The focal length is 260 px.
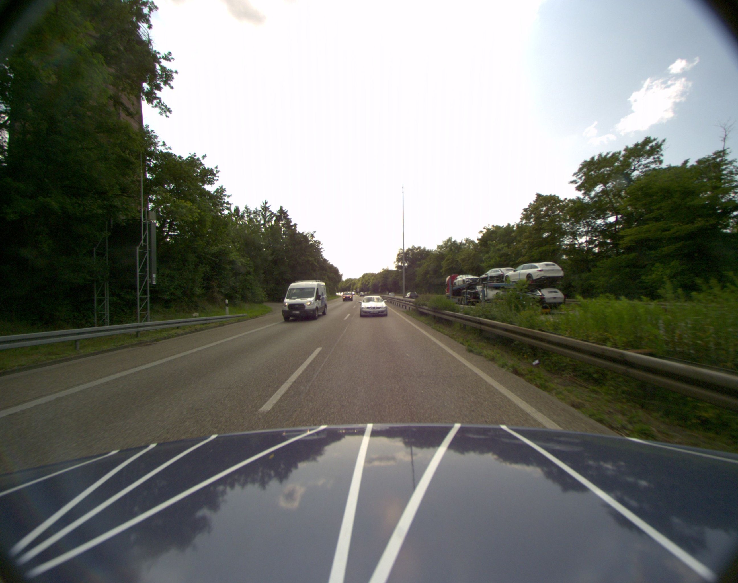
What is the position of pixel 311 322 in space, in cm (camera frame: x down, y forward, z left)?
(164, 1538, 353)

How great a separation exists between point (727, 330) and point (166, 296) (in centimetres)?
1927

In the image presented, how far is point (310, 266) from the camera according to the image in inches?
1650

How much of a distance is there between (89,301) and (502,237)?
140 ft

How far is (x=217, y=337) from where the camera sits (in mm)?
10918

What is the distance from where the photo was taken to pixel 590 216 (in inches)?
971

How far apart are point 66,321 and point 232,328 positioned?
19.2ft

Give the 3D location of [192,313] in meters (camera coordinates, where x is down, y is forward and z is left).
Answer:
(1.23, 16.64, 11.41)

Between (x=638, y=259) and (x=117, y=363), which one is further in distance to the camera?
(x=638, y=259)

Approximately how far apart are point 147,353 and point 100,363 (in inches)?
43.1

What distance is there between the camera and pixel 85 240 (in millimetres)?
11760

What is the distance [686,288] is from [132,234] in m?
31.7

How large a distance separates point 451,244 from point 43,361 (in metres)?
69.1

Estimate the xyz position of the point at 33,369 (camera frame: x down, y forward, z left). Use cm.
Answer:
(183, 635, 826)

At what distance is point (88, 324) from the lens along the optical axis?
10.6m

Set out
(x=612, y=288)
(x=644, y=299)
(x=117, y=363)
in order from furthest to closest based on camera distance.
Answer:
(x=612, y=288)
(x=644, y=299)
(x=117, y=363)

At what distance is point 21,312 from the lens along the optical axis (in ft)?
29.6

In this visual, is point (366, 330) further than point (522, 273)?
No

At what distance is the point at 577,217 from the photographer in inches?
965

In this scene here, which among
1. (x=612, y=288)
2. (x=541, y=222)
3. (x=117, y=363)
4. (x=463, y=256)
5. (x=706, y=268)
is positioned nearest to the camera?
(x=117, y=363)

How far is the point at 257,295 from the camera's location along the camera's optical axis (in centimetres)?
2586

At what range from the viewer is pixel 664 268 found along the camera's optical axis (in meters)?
17.4

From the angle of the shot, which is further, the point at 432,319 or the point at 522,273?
the point at 522,273
